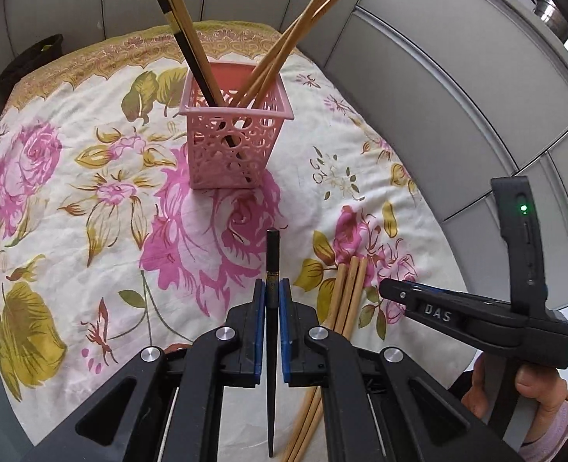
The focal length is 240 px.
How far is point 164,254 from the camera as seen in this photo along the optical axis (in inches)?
7.45

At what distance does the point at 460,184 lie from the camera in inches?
21.88

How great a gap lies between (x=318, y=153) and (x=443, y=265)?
0.743 ft

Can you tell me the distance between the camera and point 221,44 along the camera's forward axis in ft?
1.09

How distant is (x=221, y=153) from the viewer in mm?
182

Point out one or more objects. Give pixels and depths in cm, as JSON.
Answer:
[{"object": "pink perforated basket", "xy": [230, 145], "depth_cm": 17.5}, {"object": "floral tablecloth", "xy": [78, 207], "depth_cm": 17.3}, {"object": "black chopstick", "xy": [272, 262], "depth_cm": 12.2}]

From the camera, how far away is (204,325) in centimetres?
17.7

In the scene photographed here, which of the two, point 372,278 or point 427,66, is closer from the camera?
point 372,278

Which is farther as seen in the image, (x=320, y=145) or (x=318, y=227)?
(x=320, y=145)

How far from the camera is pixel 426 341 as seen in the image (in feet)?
0.74

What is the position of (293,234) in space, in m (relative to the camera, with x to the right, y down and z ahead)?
(0.009, 0.003, 0.232)

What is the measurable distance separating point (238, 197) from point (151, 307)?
13.0cm

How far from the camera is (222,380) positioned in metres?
0.06

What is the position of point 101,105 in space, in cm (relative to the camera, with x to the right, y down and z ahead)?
(-24.0, -16.6, 21.7)

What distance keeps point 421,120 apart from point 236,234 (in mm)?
680

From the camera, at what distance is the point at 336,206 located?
0.852 feet

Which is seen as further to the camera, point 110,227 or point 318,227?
point 318,227

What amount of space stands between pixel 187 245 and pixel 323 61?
0.96m
